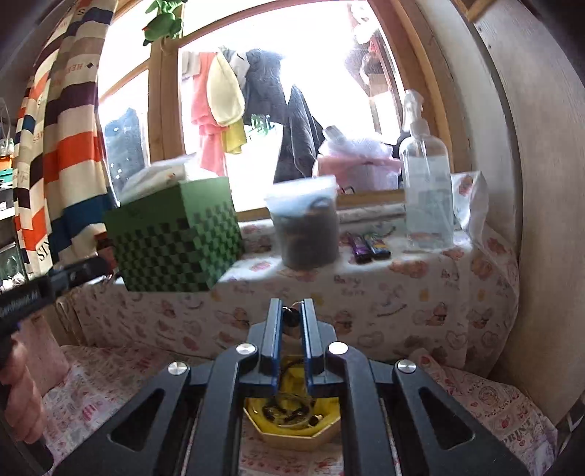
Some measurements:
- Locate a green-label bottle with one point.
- Not in this picture
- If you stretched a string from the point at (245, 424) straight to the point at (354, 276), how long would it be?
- 21.6 cm
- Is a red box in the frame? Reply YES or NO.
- NO
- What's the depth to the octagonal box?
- 14.7 cm
